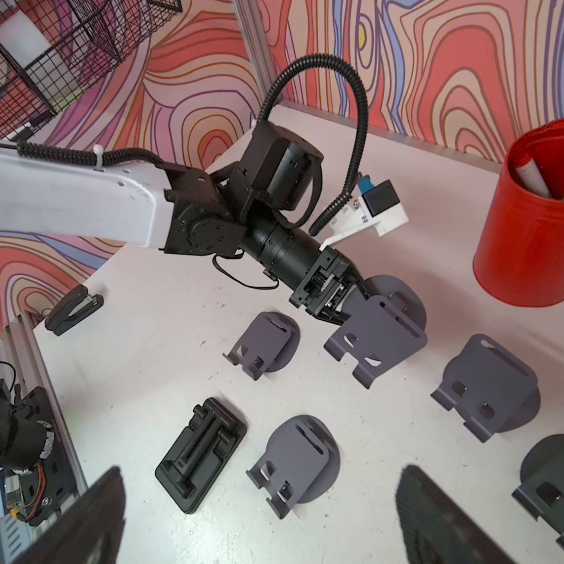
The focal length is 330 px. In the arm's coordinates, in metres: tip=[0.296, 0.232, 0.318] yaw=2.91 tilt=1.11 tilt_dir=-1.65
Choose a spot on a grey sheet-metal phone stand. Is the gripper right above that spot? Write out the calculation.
Grey sheet-metal phone stand: at (490, 384)
Spot straight below the gripper: (351, 533)
Offset right in the image ~ 0.146 m
Offset up in the image ~ 0.106 m
Image right, in the arm's axes = (cos(yaw), sin(yaw)) = (cos(2.91), sin(2.91)) = (-0.973, 0.230)
Image up, in the arm's axes = (-sin(yaw), cos(yaw)) = (-0.230, -0.973)
Move = offset right * image right + offset up * image up = 0.146 * (-0.973, 0.230) + 0.106 * (-0.230, -0.973) = (-0.166, -0.070) m
Goal = tip + move = (0.296, 0.232) + (-0.166, -0.070) = (0.130, 0.162) m
Length of the move = sqrt((-0.166)**2 + (-0.070)**2) = 0.180 m
Lined up (within 0.02 m)? 0.180 >= 0.02, so no
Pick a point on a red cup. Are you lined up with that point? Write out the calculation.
Red cup: at (542, 241)
Spot straight below the gripper: (351, 533)
Offset right in the image ~ 0.213 m
Offset up in the image ~ 0.208 m
Image right, in the arm's axes = (cos(yaw), sin(yaw)) = (cos(2.91), sin(2.91)) = (-0.973, 0.230)
Image up, in the arm's axes = (-sin(yaw), cos(yaw)) = (-0.230, -0.973)
Move = offset right * image right + offset up * image up = 0.213 * (-0.973, 0.230) + 0.208 * (-0.230, -0.973) = (-0.255, -0.153) m
Goal = tip + move = (0.296, 0.232) + (-0.255, -0.153) = (0.041, 0.079) m
Length of the move = sqrt((-0.255)**2 + (-0.153)**2) = 0.297 m
Lined up (within 0.02 m)? 0.297 >= 0.02, so no
